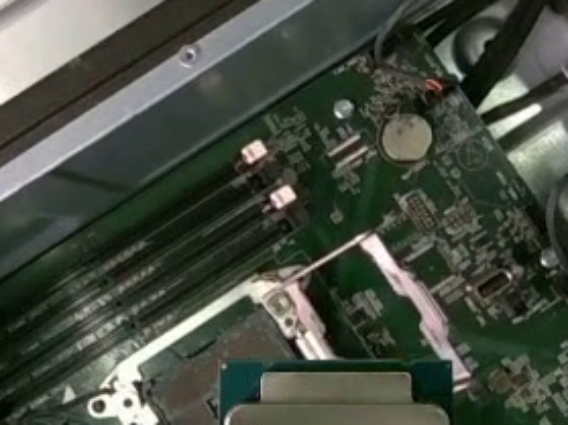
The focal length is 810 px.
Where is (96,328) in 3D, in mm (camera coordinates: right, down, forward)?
(-75, 46, 326)

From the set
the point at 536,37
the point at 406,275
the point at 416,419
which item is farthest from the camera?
the point at 536,37

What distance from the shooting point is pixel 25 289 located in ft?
1.073

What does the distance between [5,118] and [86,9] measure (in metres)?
0.190

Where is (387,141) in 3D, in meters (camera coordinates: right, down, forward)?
(0.041, -0.029, 0.321)

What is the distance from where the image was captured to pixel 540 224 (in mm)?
318

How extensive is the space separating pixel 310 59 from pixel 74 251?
0.401 ft

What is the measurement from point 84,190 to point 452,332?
0.501 feet

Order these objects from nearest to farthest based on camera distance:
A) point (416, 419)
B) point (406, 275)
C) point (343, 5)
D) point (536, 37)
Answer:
point (416, 419)
point (343, 5)
point (406, 275)
point (536, 37)

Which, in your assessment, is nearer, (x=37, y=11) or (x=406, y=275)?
(x=406, y=275)

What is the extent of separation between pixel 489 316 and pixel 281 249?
0.282 ft

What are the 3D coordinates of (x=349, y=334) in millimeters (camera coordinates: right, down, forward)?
(26, 48, 324)

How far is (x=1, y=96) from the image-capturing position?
13.91 inches

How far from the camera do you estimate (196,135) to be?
0.306 metres

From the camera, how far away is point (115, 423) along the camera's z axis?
1.066ft

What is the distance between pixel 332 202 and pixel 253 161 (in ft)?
0.124

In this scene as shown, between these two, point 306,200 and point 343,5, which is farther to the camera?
point 306,200

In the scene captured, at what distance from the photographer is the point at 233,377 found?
0.519 ft

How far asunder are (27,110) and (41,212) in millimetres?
102

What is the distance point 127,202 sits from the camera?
1.069 feet

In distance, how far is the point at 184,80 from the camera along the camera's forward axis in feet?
0.588

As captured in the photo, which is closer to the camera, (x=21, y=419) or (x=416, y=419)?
(x=416, y=419)

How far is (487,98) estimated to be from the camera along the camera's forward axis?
342mm
